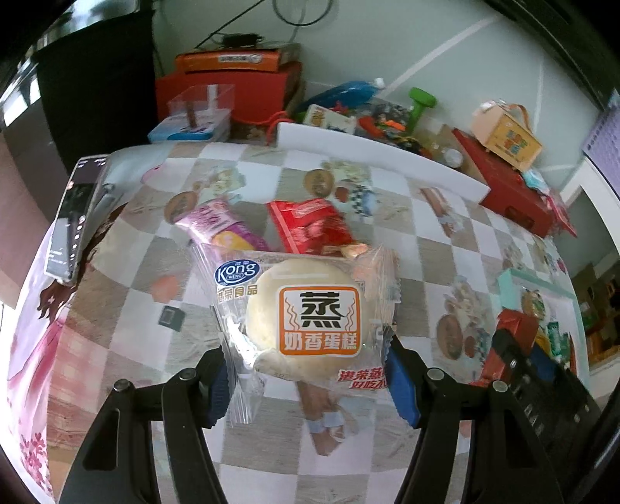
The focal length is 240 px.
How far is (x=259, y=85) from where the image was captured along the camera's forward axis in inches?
13.78

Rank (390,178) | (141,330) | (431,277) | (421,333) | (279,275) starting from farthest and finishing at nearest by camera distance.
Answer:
(390,178) > (431,277) > (421,333) > (141,330) > (279,275)

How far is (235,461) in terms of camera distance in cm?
13.4

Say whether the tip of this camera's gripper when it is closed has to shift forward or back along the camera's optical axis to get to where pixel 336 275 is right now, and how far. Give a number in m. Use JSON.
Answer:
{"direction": "back", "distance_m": 0.037}

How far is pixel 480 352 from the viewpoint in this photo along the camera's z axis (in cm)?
21.2

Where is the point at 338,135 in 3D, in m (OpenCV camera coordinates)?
(0.045, -0.202, 0.325)

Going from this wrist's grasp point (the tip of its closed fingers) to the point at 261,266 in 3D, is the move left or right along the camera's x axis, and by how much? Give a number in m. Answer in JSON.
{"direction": "left", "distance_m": 0.019}

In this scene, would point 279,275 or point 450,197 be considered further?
point 450,197

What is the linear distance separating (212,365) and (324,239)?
151 mm

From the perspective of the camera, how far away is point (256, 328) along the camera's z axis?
8.4cm

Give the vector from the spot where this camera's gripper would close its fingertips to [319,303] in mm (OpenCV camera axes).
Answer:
(4, -22, -46)

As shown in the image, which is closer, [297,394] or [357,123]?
[297,394]

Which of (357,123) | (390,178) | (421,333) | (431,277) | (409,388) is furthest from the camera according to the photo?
(357,123)

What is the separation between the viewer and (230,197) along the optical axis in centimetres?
26.2

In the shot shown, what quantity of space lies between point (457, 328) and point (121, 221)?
1.289ft

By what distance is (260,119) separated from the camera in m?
0.40

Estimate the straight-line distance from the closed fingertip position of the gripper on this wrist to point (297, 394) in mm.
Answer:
80

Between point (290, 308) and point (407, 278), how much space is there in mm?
202

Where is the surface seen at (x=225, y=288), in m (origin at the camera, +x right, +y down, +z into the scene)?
(-0.035, 0.009, 0.096)

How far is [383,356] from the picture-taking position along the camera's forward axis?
92 mm

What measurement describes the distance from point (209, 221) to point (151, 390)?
16.4 cm

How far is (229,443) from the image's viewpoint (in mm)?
142

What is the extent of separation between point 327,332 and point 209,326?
0.475 feet

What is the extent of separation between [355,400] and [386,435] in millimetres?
46

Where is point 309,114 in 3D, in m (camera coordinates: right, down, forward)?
(0.000, -0.290, 0.390)

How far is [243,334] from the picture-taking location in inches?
3.46

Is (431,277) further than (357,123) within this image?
No
